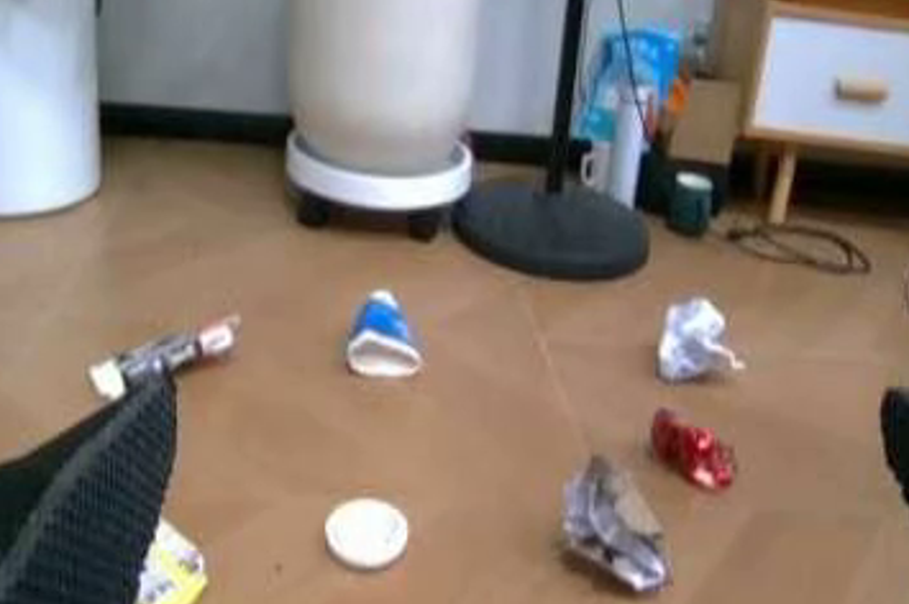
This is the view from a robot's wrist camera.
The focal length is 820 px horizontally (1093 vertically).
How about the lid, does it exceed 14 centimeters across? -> nope
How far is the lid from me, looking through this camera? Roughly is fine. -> 96 centimeters
